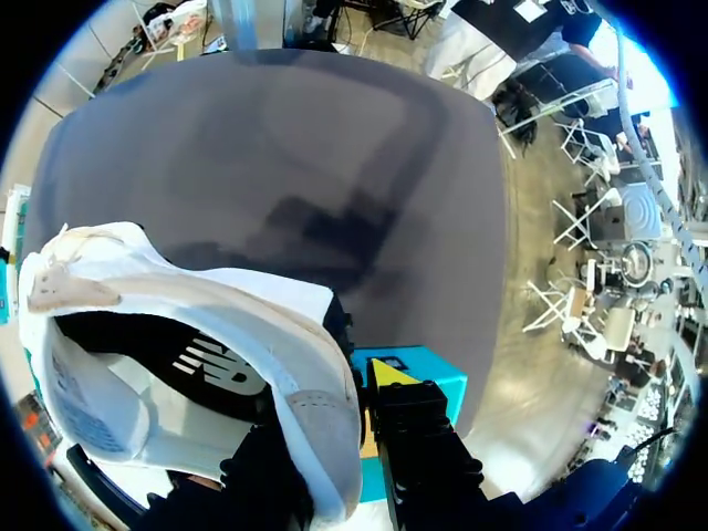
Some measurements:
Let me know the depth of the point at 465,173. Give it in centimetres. ~45 cm.
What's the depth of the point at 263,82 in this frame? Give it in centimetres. ~34 cm.
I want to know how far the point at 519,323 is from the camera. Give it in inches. ~60 in.
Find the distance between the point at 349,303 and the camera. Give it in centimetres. ~40 cm.
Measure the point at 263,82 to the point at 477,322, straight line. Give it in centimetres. ~70 cm.
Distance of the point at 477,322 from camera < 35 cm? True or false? False.
